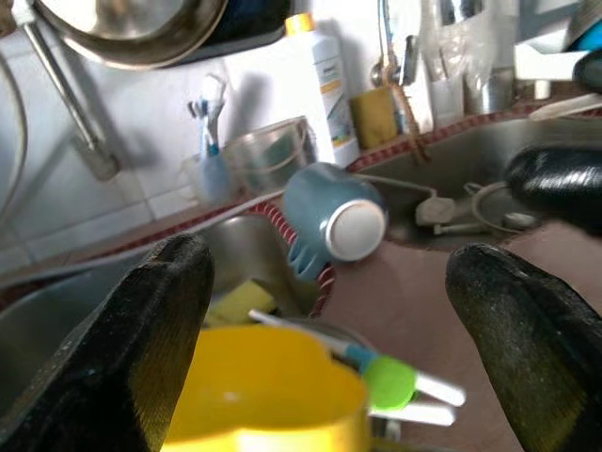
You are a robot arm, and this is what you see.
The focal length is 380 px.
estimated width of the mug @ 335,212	8.4 centimeters
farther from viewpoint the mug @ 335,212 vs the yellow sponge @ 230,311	the yellow sponge
